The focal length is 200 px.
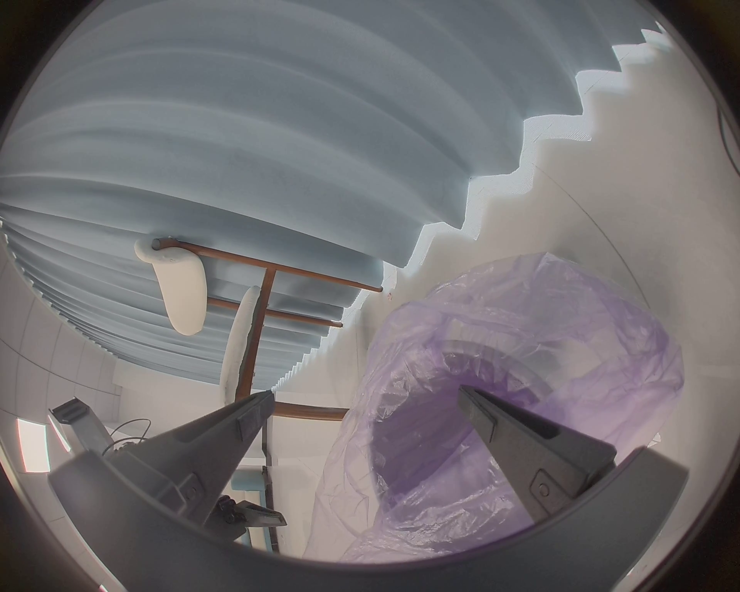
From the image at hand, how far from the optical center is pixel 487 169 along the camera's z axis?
14.21 inches

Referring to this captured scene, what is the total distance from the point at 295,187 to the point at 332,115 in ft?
0.601

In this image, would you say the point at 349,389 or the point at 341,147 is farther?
the point at 349,389

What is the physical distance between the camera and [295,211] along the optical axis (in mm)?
406

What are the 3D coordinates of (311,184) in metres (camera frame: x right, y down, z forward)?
(-0.129, -0.247, 0.396)

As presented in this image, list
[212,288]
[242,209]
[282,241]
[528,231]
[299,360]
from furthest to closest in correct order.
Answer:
[299,360] > [212,288] > [282,241] > [242,209] > [528,231]

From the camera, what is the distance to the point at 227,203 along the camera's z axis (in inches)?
13.46

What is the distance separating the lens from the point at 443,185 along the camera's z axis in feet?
1.165

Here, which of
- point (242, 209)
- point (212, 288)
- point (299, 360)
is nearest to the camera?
point (242, 209)

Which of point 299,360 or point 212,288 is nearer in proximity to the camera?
point 212,288

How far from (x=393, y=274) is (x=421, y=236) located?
164 millimetres

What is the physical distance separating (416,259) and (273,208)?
1.353 feet

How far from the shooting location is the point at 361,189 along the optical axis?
440mm

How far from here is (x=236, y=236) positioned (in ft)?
1.488

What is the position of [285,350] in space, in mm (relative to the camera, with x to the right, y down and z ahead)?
(-505, 322, 1114)

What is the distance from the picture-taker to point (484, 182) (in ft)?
1.290

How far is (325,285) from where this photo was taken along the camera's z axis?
75.3 centimetres

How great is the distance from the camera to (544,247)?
0.885 feet

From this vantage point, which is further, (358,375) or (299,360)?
(299,360)

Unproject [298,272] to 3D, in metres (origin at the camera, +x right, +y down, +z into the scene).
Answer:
(-0.208, -0.071, 0.559)

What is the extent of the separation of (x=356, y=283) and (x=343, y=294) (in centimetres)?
18.4

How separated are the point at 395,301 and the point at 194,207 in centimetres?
63.8

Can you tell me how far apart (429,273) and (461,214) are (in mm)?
177
